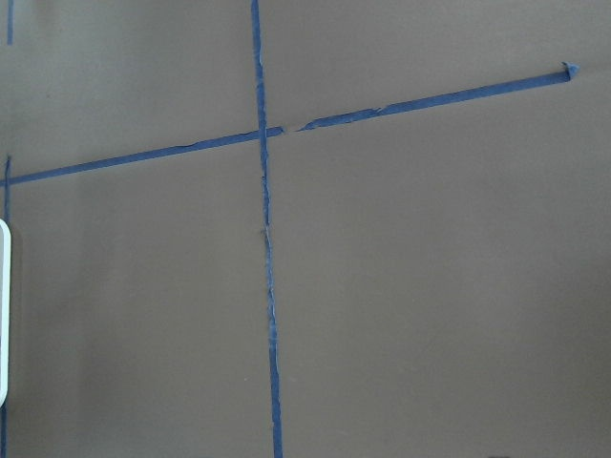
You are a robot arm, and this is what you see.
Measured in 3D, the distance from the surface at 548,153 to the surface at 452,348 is 197 mm.
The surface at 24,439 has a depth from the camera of 571 mm.
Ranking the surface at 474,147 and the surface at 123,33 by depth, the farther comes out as the surface at 123,33.
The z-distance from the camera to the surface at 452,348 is 407 mm.
